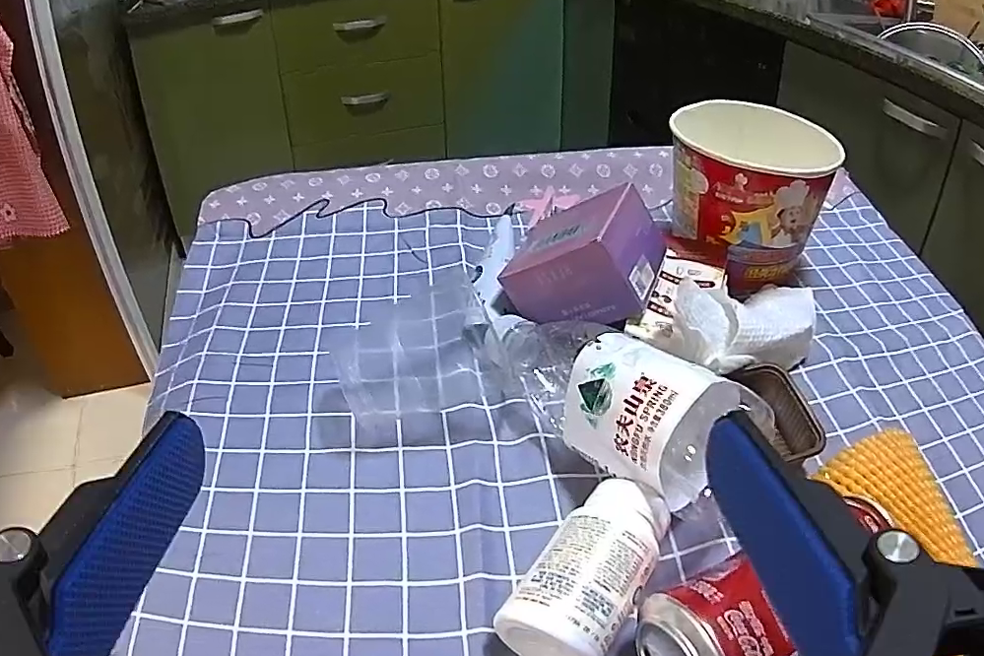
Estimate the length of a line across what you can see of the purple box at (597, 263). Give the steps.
True span ≈ 11.1 cm
Edges: (509, 312), (661, 228)
Apparent span = sqrt((661 - 509)^2 + (312 - 228)^2) = 174 px
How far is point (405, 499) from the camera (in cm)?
28.7
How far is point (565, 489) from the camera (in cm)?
28.5
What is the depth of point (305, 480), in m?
0.298
